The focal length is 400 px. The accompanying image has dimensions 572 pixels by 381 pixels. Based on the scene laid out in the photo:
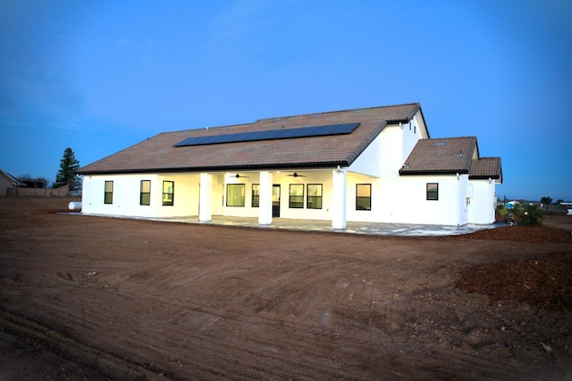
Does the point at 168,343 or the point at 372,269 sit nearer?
the point at 168,343

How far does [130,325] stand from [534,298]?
5.62 meters

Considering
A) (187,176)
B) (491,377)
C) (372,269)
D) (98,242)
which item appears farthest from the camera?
(187,176)

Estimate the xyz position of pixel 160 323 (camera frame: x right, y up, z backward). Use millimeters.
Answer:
(-1640, -1740, -5178)

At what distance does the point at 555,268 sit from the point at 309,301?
14.2ft

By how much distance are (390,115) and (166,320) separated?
63.8 ft

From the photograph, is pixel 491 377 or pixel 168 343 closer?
pixel 491 377

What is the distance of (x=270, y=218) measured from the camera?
18.4 m

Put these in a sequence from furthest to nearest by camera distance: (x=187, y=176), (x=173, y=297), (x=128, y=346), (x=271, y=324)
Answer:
(x=187, y=176) > (x=173, y=297) > (x=271, y=324) > (x=128, y=346)

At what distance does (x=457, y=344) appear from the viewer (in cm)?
454

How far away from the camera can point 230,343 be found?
4.55 m

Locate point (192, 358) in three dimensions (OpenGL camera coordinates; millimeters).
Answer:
(-972, -1747, -4107)

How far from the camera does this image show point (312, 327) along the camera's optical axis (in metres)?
5.15

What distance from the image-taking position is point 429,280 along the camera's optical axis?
7432 millimetres

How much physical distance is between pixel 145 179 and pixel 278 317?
19.0m

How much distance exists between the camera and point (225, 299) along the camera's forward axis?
633cm

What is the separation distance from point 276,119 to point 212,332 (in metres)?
24.2

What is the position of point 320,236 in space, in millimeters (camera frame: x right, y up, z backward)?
(1284, -1701, -14592)

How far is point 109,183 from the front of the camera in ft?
81.0

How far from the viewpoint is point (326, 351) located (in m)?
4.35

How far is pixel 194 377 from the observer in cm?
369

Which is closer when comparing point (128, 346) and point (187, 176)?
point (128, 346)

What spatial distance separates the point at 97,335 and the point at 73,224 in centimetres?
1445
